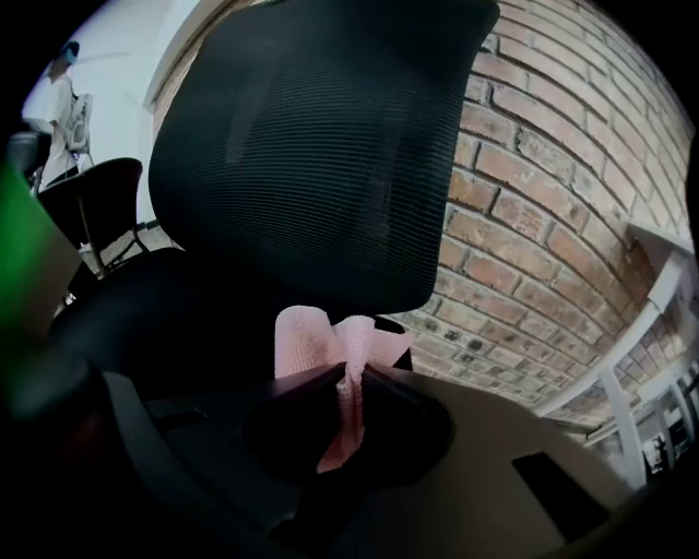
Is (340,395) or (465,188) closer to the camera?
(340,395)

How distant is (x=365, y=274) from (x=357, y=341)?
0.088m

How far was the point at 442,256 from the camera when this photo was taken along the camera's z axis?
0.993 ft

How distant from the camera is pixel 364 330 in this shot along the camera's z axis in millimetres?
120

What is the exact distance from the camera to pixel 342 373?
9.6 cm

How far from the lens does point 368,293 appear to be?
200mm

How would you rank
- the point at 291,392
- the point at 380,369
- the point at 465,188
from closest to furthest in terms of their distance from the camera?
the point at 291,392, the point at 380,369, the point at 465,188

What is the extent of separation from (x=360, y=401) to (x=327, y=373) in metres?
0.034

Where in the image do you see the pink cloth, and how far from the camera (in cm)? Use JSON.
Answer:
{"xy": [347, 382], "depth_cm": 9.6}

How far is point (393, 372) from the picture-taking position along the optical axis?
8.3 centimetres

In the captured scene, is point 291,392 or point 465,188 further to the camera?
point 465,188

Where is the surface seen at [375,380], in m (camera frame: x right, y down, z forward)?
(0.013, 0.059, 0.084)

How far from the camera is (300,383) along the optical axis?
0.069m

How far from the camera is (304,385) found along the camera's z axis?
0.069 metres

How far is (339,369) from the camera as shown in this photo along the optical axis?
0.096m

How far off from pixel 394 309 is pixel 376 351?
100 mm

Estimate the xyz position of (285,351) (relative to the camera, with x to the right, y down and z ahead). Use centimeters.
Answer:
(-5.3, 5.9, 11.8)

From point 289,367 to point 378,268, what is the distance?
13.0 centimetres
